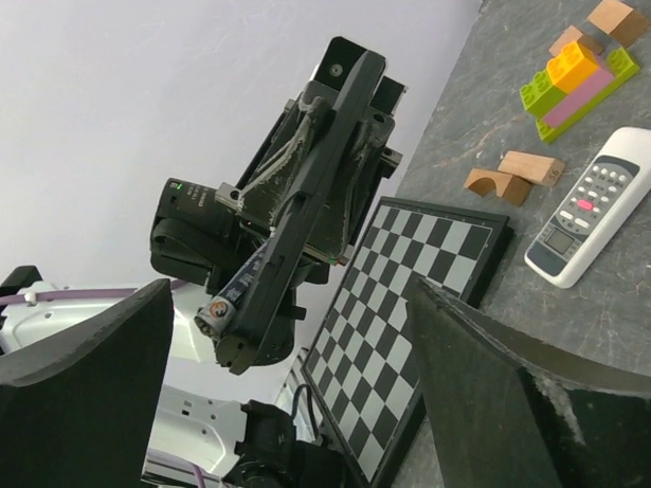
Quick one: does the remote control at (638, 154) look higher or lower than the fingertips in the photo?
Higher.
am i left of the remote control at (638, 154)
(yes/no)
Yes.
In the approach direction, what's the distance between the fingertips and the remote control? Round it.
Approximately 18 cm.
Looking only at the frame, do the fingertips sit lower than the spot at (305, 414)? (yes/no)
No.
